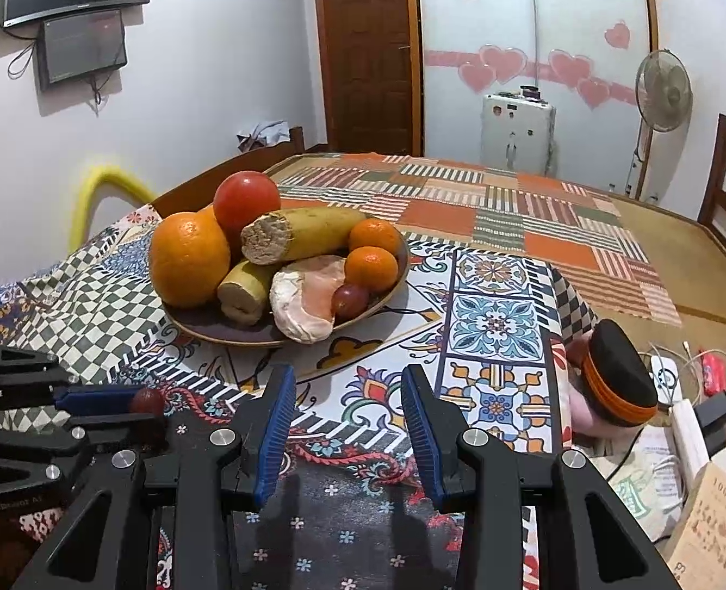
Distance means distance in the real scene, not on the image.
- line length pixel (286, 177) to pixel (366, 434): 1109 mm
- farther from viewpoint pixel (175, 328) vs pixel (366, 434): pixel (175, 328)
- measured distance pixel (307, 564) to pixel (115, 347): 206 mm
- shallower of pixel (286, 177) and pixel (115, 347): pixel (115, 347)
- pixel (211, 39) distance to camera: 1326 mm
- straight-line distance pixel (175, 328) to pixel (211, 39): 1943 mm
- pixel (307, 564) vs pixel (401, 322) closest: pixel (307, 564)
